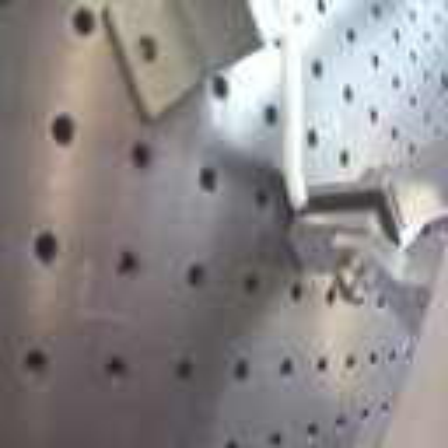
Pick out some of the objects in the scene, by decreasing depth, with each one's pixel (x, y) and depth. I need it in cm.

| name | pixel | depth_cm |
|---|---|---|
| white rod | [292, 54] | 11.4 |
| metal bracket | [166, 50] | 10.6 |

